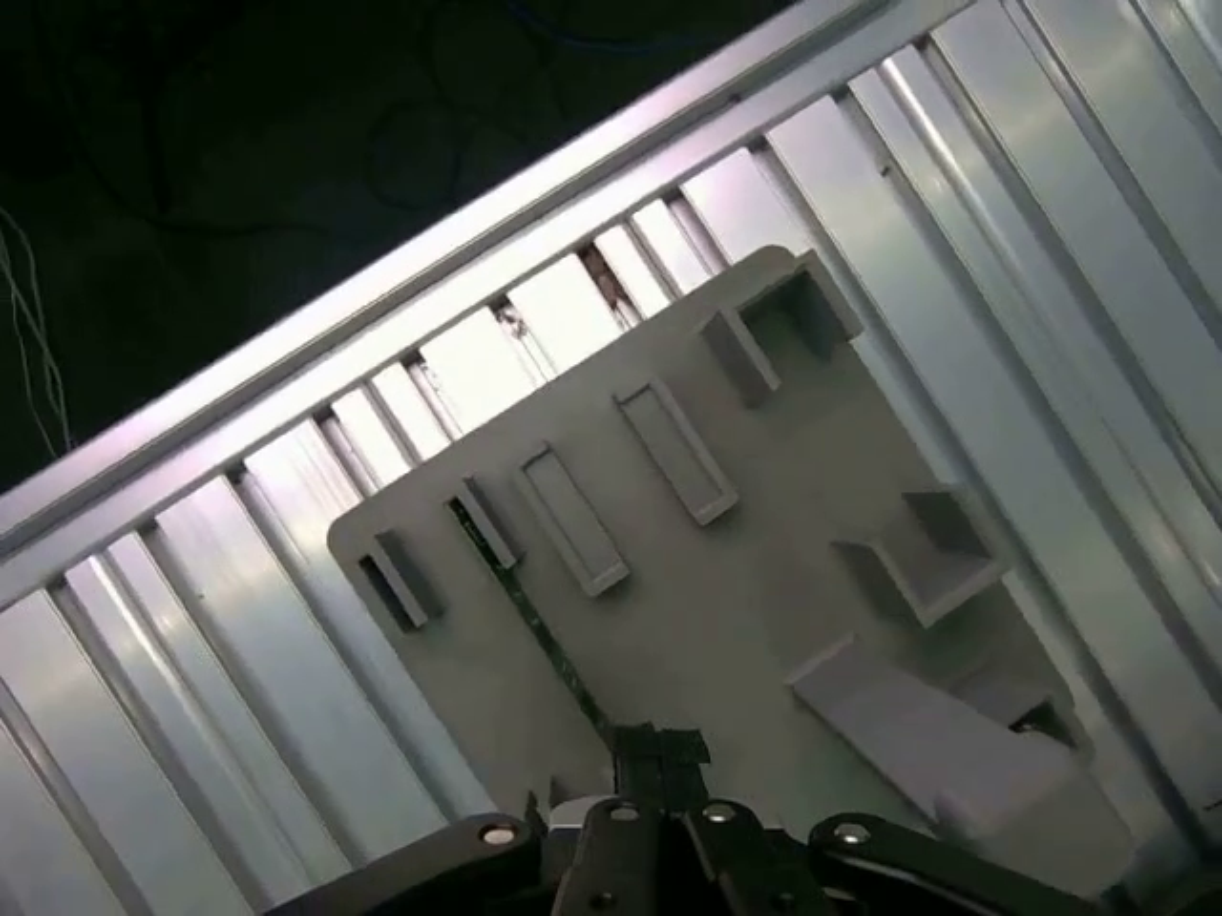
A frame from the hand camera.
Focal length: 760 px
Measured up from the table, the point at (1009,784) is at 0.143 meters.
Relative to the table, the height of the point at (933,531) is 0.015 meters.
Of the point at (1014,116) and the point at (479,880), the point at (479,880) is higher.
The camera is 0.292 meters above the table.
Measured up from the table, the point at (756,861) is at 0.191 meters.
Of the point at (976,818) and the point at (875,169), the point at (875,169) is lower.
